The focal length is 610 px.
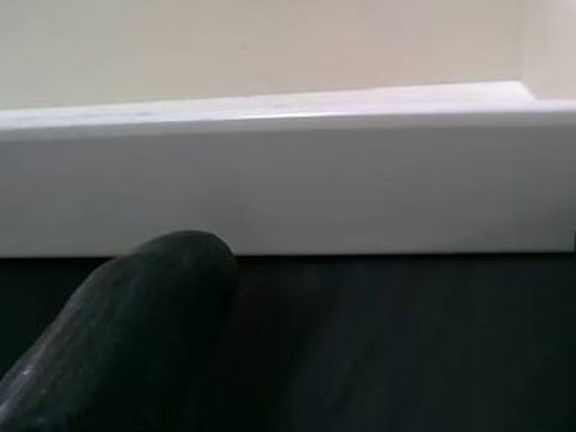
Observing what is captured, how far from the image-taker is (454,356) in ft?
0.324

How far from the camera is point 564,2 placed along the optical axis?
4.16 inches

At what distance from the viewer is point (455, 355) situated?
0.099 metres

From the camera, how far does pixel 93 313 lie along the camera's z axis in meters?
0.071

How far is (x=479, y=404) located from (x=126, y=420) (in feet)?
0.181

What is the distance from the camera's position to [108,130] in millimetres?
91

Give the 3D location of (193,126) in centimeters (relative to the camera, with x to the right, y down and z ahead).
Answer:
(-1.4, -1.3, 9.0)

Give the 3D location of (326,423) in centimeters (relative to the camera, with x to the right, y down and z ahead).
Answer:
(0.6, 3.3, 9.7)

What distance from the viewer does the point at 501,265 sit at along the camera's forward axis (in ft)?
0.344

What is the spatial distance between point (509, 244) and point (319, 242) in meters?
0.034

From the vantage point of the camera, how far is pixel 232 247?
11.3 centimetres

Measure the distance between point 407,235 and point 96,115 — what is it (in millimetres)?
54

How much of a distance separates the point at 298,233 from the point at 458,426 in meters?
0.042

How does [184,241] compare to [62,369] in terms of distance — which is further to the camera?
[184,241]

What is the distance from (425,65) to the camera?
0.135m

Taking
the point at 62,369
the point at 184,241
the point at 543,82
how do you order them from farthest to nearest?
the point at 543,82 → the point at 184,241 → the point at 62,369

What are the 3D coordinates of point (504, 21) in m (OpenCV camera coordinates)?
(0.047, -0.042, 0.124)

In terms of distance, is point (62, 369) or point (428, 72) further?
point (428, 72)

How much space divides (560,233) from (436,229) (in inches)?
0.81

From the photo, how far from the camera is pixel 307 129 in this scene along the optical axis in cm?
8.8

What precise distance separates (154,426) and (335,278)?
0.164 ft

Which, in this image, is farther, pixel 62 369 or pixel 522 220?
pixel 522 220

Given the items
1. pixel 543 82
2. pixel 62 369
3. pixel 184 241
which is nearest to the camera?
pixel 62 369
